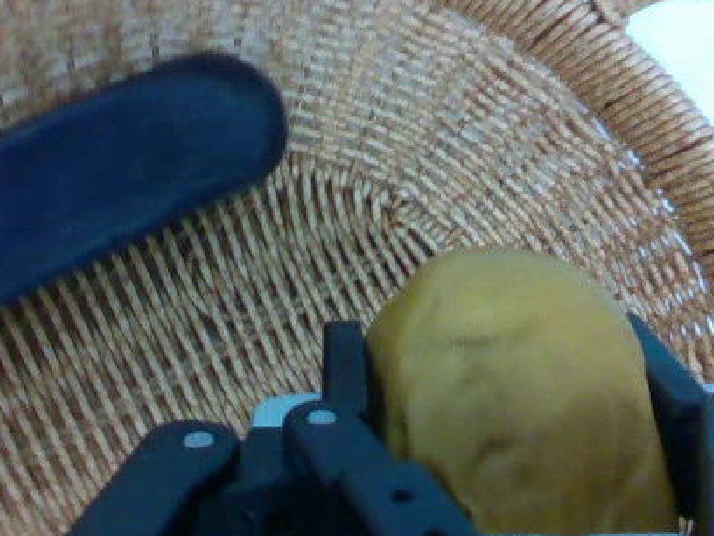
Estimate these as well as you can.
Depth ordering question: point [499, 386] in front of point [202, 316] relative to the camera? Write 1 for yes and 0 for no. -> 1
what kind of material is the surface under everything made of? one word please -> wicker
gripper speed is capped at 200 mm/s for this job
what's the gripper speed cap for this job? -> the gripper speed is capped at 200 mm/s.
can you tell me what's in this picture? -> a black gripper is around a lumpy yellow-brown thing that looks like a potato, with a long dark blue object nearby on a woven wicker surface.
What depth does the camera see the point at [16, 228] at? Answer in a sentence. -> By my estimate, the point at [16, 228] is 25.0 cm from the camera.
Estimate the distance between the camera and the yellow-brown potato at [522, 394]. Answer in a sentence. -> The camera sees the yellow-brown potato at [522, 394] at a depth of 15.3 cm.
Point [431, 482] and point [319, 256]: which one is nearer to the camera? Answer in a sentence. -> Between point [431, 482] and point [319, 256], the lens is nearest to point [431, 482].
